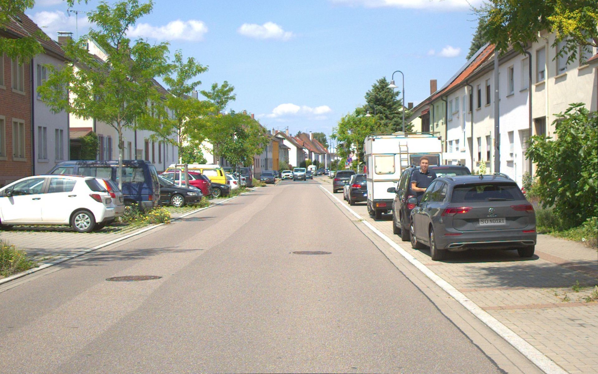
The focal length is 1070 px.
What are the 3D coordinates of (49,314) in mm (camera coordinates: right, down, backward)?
(-2739, 1435, -11795)

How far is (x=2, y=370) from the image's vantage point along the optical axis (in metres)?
8.34

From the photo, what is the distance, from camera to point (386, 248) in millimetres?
23130

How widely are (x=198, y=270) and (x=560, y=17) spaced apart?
25.6 feet

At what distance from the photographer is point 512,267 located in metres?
17.8

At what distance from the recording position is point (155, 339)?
9.88 metres

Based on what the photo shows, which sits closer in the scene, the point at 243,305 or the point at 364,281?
the point at 243,305

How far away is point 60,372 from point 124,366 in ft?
1.69

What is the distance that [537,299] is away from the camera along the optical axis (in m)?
13.2

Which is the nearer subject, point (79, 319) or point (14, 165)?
point (79, 319)

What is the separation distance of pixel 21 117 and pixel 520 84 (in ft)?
73.2

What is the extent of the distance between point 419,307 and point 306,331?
251cm

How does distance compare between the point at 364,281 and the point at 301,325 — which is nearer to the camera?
the point at 301,325

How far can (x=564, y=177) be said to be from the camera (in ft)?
76.9

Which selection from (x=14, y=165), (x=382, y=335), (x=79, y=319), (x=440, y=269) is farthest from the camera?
(x=14, y=165)

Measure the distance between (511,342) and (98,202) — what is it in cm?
1934

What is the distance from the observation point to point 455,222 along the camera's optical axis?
17459mm

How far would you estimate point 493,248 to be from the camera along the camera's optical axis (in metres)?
17.4

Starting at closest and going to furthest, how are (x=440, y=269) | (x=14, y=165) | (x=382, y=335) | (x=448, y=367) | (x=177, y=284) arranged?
(x=448, y=367) → (x=382, y=335) → (x=177, y=284) → (x=440, y=269) → (x=14, y=165)

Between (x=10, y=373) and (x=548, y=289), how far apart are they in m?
8.34

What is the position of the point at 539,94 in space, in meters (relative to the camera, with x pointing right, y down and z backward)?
(9.89, -3.61, -43.59)

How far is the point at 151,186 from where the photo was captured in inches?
1372

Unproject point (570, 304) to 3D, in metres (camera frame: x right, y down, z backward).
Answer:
(3.15, 1.39, -12.28)
